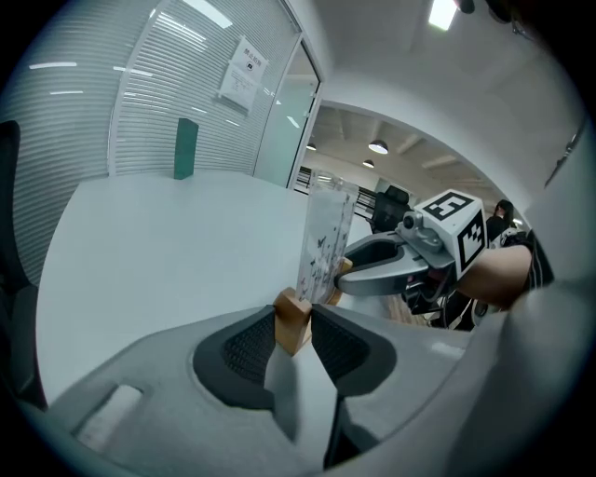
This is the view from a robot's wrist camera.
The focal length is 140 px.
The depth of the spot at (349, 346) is 66mm.
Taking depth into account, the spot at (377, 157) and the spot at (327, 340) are 4976mm apart.
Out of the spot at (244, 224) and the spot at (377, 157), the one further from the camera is the spot at (377, 157).
